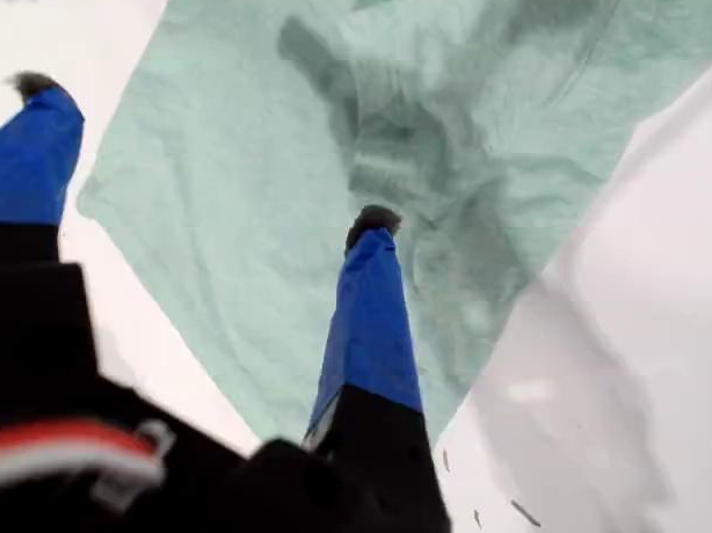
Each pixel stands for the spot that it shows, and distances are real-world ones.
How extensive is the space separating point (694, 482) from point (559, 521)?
0.067 m

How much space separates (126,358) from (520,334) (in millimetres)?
278

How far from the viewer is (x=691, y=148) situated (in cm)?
21.0

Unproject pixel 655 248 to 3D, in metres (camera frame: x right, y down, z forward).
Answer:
(0.120, -0.007, 0.231)

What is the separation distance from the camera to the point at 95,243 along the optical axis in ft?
1.215

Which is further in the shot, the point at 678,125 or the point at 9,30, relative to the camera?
the point at 9,30

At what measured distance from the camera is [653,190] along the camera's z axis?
0.221 meters

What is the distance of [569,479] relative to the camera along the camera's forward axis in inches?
11.10

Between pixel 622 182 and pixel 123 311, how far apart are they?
313mm

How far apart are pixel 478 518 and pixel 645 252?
17.2 centimetres

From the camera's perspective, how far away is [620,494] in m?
0.275

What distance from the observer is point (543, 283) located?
0.253 m

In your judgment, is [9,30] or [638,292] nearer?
[638,292]

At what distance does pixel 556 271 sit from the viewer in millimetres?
249

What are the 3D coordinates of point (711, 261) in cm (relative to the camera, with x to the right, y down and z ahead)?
(13.9, -0.2, 22.6)

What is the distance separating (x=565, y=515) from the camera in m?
0.290

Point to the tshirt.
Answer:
(285, 218)
